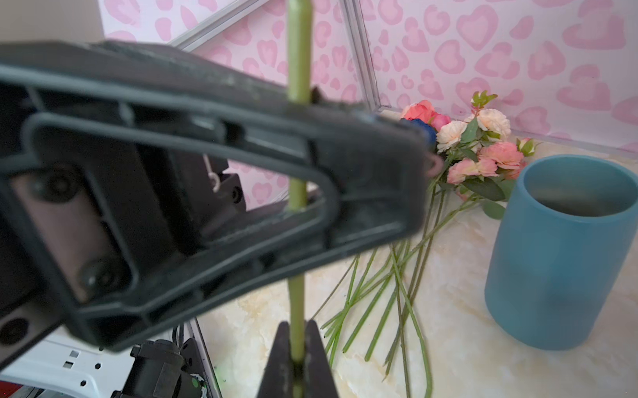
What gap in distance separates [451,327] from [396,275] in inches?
3.70

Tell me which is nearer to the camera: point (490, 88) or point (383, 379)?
point (383, 379)

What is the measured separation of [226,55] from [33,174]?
60.9 centimetres

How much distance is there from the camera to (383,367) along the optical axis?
1.246 ft

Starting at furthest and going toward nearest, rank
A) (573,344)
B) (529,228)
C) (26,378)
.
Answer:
(573,344)
(26,378)
(529,228)

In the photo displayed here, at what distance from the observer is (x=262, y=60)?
0.605 meters

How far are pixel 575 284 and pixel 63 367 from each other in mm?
528

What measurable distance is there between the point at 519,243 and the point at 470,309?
17.4 centimetres

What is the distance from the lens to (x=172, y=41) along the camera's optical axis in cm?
46.0

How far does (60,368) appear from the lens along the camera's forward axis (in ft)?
0.927

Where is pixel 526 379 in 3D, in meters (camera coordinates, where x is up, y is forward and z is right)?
(-0.191, 0.330, 0.233)

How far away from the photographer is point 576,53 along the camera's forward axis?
450 millimetres

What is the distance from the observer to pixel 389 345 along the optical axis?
394mm

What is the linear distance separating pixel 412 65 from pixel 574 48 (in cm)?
29.9

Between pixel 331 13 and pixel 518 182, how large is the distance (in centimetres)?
62.2

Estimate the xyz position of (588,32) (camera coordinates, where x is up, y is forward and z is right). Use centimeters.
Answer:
(23.7, 42.5, 40.2)

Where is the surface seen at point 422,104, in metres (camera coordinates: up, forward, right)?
(0.186, 0.561, 0.212)

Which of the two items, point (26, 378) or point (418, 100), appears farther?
point (418, 100)

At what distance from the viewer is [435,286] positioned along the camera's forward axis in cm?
42.6

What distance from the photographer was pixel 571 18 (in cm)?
42.7

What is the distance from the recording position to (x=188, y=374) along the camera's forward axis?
0.430 meters

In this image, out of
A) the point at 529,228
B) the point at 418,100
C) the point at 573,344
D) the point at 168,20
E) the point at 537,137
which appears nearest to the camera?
the point at 529,228

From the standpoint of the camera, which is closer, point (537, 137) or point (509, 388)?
point (509, 388)
